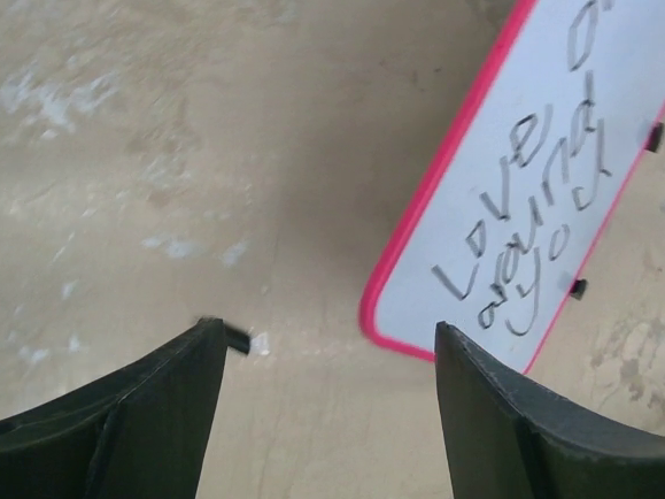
checking depth order, the spot at (x=464, y=284) or the spot at (x=300, y=146) nearer the camera?
the spot at (x=464, y=284)
Distance of the spot at (x=198, y=152) relative to the spot at (x=124, y=296)?
around 0.109 m
Give the depth of the spot at (x=198, y=152) relative to the camera.
around 0.341 m
Estimate depth: the spot at (x=646, y=45).
around 0.322 m
dist the spot at (x=646, y=45) to the spot at (x=300, y=146)?
around 0.246 m
I need to know if the spot at (x=324, y=450) is closer than 0.6 m to the camera. Answer yes or no.
yes
depth from camera for the spot at (x=233, y=391)
around 0.368 m
